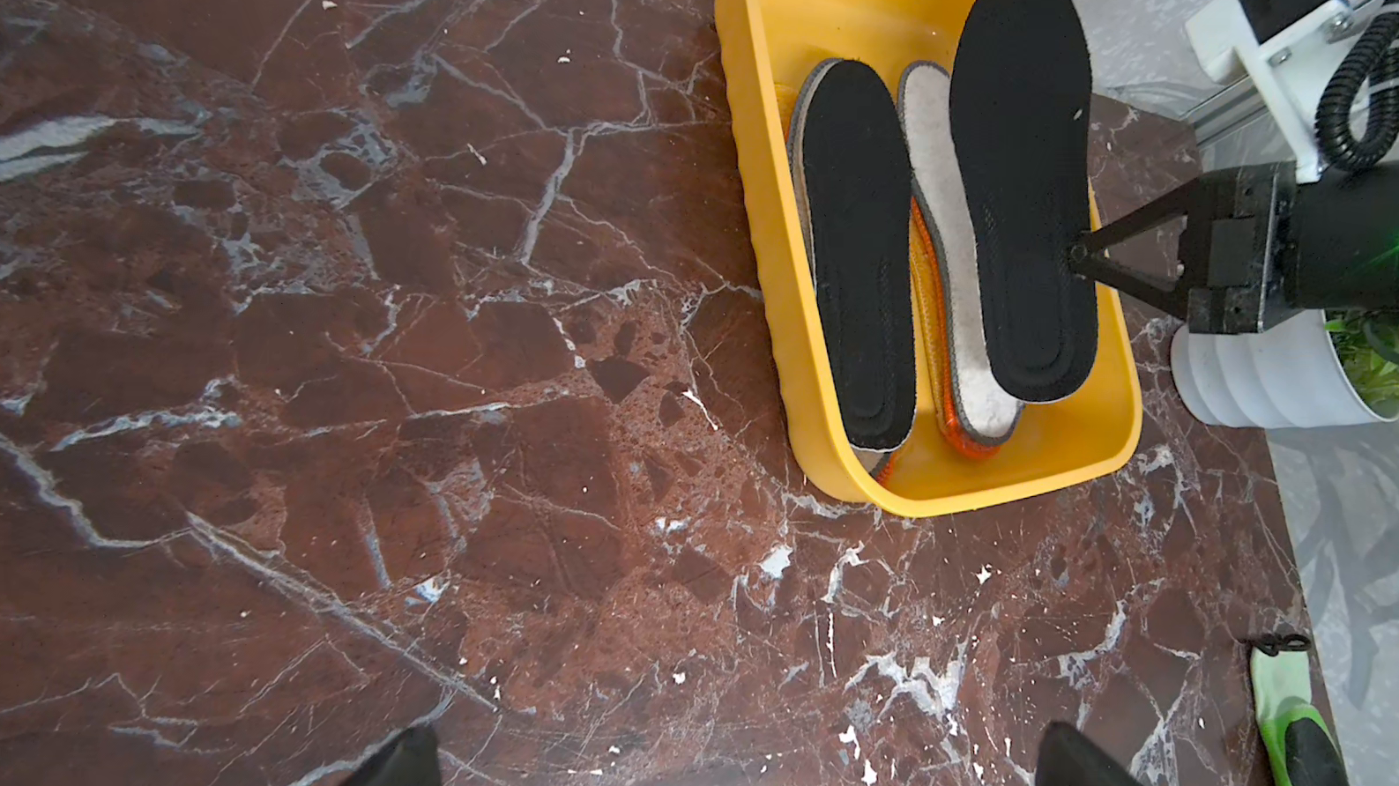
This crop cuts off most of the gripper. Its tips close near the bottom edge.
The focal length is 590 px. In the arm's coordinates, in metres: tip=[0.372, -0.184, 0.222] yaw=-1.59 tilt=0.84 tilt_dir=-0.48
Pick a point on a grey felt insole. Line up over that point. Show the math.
Grey felt insole: pixel (954, 262)
Spot straight below the gripper: (547, 648)
Gap right in the picture: about 0.238 m
Gap up in the picture: about 0.220 m
Picture right, in the arm's axes = (cos(yaw), sin(yaw)) = (cos(-1.59), sin(-1.59)) = (-0.019, -1.000)
Picture up, in the arm's axes = (-sin(yaw), cos(yaw)) = (1.000, -0.019)
Move = gap right * picture right + gap up * picture up = 0.238 * (-0.019, -1.000) + 0.220 * (1.000, -0.019) = (0.215, -0.242) m
New position = tip + move = (0.372, -0.184) + (0.215, -0.242) = (0.587, -0.426) m
Length of the move = sqrt(0.215^2 + (-0.242)^2) = 0.324 m
Lined up before the move (within 0.02 m)? 0.324 >= 0.02, so no
